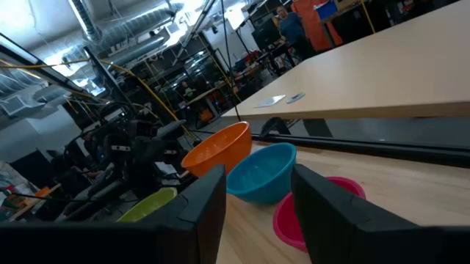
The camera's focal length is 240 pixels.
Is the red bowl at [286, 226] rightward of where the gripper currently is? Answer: yep
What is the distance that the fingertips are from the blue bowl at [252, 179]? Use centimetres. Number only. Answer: 40
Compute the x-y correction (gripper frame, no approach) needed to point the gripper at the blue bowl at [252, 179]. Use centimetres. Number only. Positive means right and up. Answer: 2, -21
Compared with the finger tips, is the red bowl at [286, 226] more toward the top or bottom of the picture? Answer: bottom
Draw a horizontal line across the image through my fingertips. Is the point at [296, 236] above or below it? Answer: below
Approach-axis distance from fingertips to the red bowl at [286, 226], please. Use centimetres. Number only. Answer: 16
